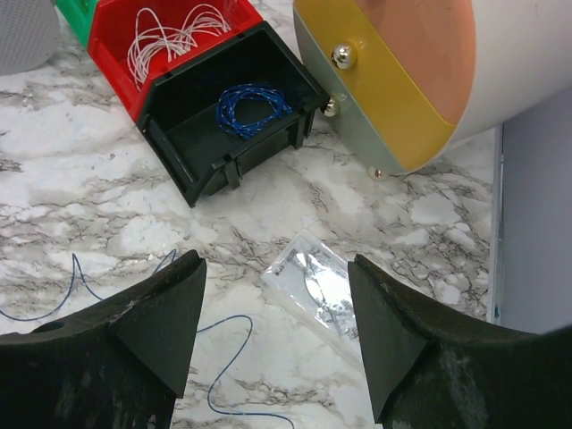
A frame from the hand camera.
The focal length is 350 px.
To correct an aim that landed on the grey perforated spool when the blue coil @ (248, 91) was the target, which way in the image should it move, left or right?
right
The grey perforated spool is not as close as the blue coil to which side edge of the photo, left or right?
right
